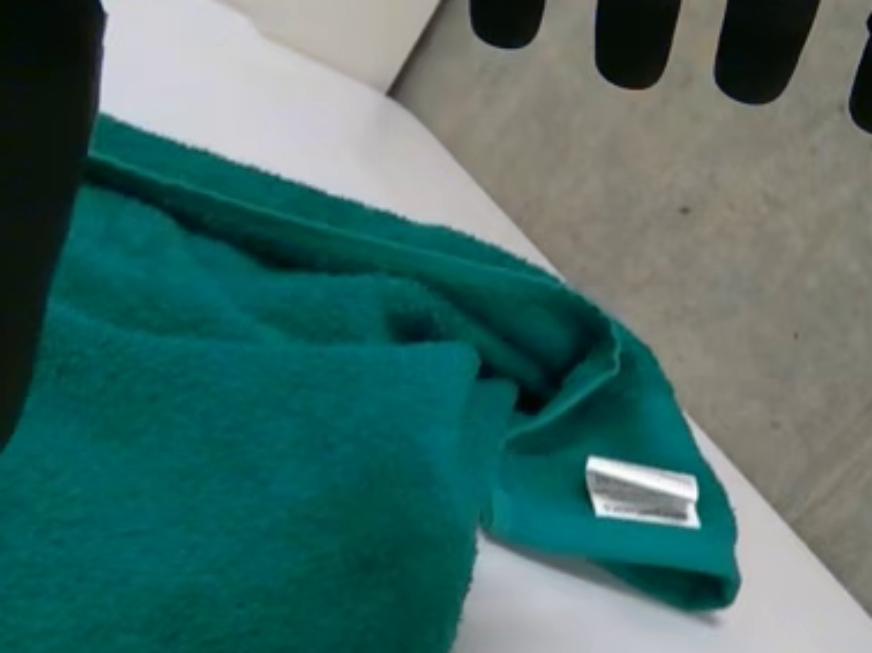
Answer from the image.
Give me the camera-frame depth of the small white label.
I'd estimate 14.2 inches.
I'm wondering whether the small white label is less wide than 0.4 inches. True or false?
False
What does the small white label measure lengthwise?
Around 1.8 inches, longest side.
